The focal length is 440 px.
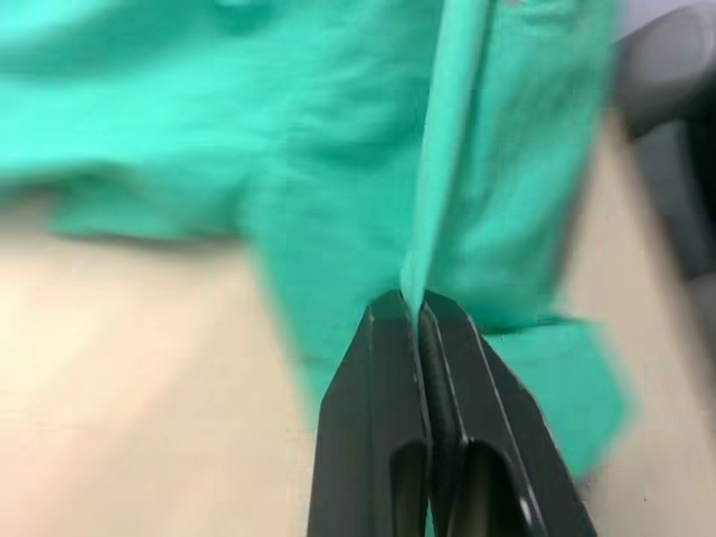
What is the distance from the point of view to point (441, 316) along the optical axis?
76 millimetres

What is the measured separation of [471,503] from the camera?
6.0 cm

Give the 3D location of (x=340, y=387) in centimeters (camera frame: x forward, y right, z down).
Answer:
(6.7, -0.3, 1.8)

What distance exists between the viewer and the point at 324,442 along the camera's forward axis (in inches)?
2.39

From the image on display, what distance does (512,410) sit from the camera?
0.062 meters

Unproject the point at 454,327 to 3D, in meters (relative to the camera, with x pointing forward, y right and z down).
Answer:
(0.073, 0.016, 0.010)

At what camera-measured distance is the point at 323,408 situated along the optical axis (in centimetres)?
6.6

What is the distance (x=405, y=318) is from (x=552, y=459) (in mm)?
31

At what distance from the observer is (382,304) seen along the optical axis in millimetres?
81

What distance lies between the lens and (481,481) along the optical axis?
0.058m

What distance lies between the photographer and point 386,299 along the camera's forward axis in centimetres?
8.3

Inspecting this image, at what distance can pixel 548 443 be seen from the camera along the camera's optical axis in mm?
59

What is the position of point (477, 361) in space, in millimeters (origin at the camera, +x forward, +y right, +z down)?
(67, 18, 14)
